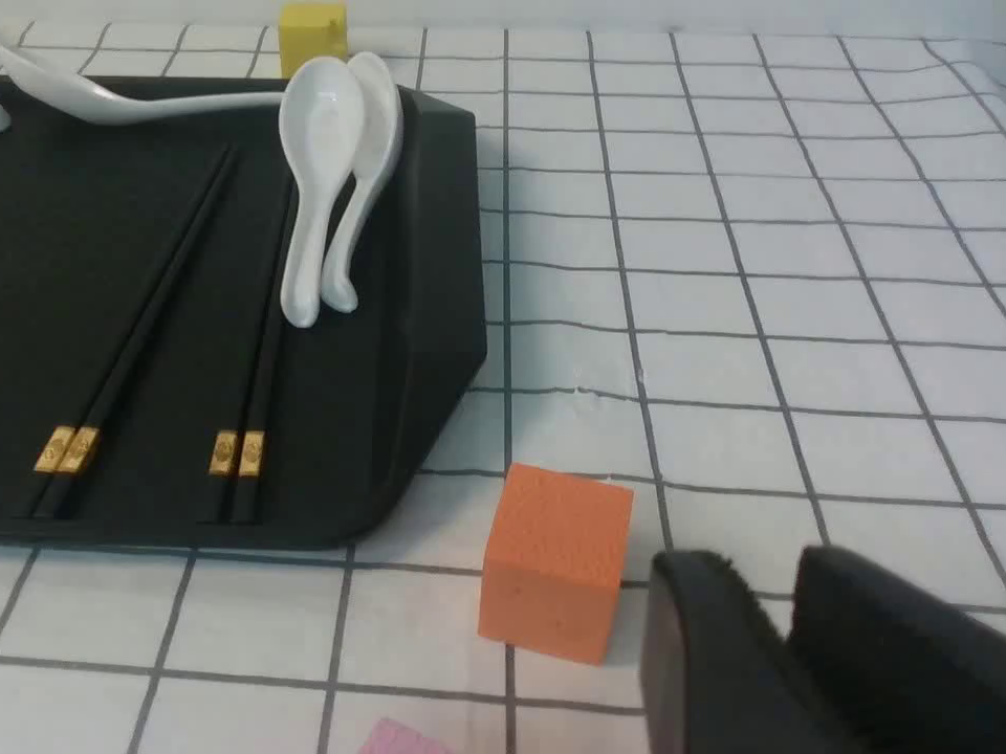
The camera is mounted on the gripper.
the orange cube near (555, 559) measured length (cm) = 5
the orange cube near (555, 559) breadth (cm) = 3
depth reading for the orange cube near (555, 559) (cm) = 24
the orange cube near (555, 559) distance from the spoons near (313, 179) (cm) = 24
